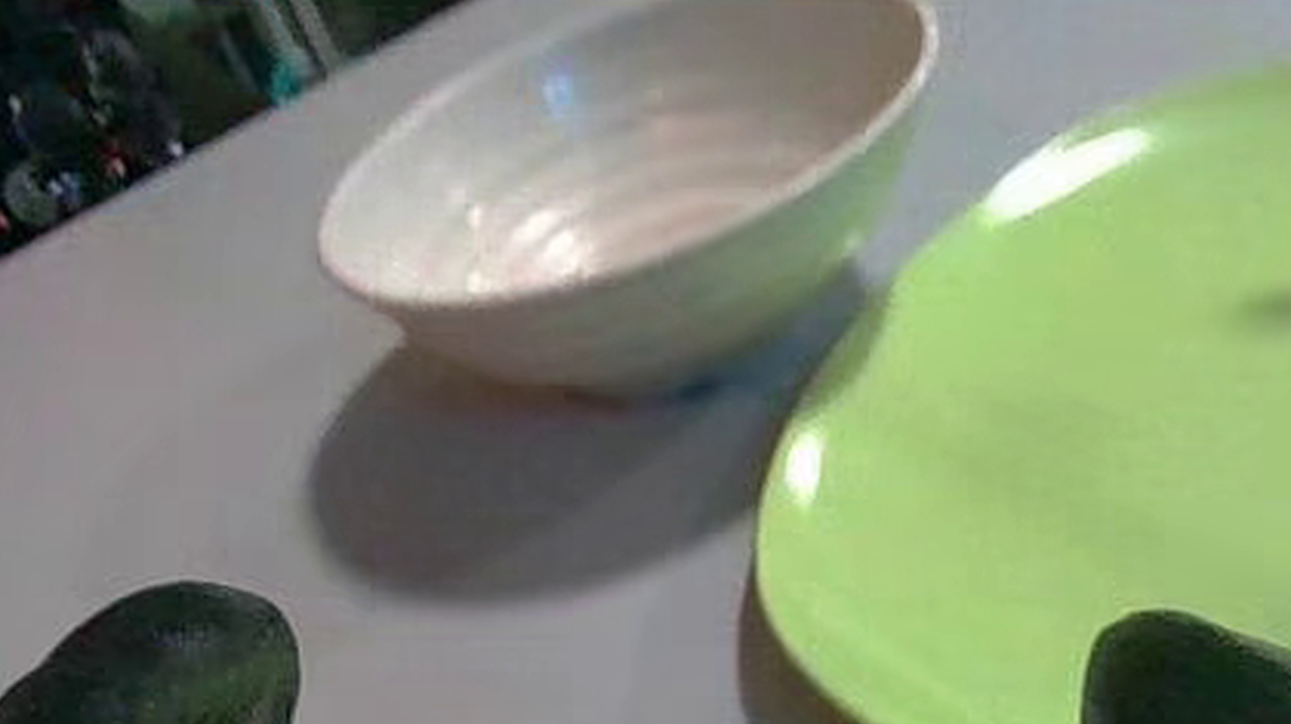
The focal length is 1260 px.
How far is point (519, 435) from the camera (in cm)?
31.2
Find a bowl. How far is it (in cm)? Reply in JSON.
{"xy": [617, 177], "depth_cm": 34.5}
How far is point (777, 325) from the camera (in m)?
0.27
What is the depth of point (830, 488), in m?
0.24
